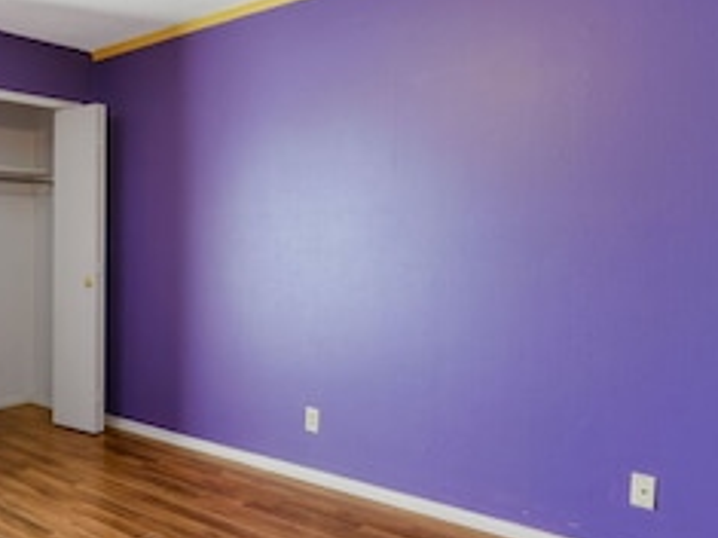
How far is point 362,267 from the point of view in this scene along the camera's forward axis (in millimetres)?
3427

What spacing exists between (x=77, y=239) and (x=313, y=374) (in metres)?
1.79

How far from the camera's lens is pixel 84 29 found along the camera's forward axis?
12.3ft

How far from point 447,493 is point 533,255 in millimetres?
1120

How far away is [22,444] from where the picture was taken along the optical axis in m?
3.68

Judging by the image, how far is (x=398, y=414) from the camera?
11.1 ft

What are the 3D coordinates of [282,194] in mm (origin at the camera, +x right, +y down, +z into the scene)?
(-470, -415, 3629)

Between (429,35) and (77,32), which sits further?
(77,32)

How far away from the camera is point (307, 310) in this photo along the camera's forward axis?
359 cm

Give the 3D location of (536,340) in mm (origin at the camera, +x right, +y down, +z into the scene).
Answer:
(624, 276, 3100)

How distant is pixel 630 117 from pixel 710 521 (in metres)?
1.46

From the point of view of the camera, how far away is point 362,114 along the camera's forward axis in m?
3.40

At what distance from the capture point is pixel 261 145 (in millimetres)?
3678

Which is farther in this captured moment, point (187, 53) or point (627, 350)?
point (187, 53)

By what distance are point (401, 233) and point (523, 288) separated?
0.57 m

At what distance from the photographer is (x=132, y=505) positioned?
3.00 meters

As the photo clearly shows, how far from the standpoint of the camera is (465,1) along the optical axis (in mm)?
3143

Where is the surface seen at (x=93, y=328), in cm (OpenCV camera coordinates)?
(-172, 38, 397)

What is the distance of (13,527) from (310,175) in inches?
86.7

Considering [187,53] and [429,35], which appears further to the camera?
[187,53]

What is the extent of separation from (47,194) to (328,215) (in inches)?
98.4
